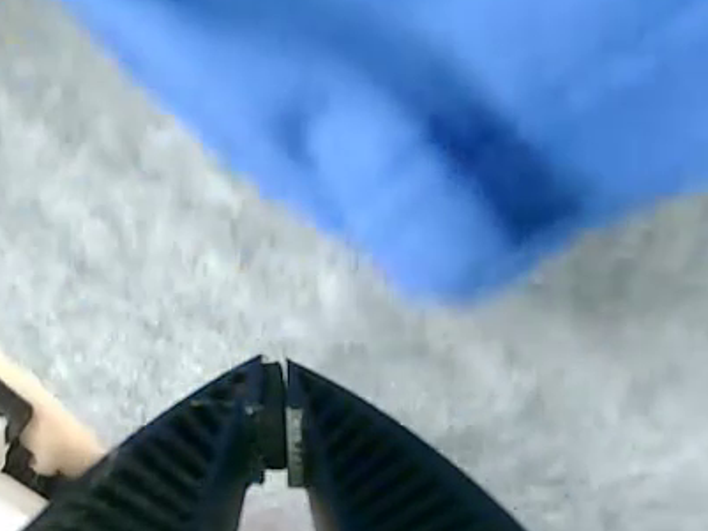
1. What's the spatial distance between the spot at column 481, row 170 and the spot at column 364, row 344 (cm)?
Just about 5.4 centimetres.
2. what depth is the spot at column 530, row 374 at
Use cm.
About 16.4 centimetres from the camera.
3. Estimate the distance between the camera and the spot at column 272, row 97. Use cm.
It's 13.6 centimetres away.
4. how far between the spot at column 290, row 138 and the spot at column 530, row 374
Use cm.
They're about 6.9 centimetres apart.
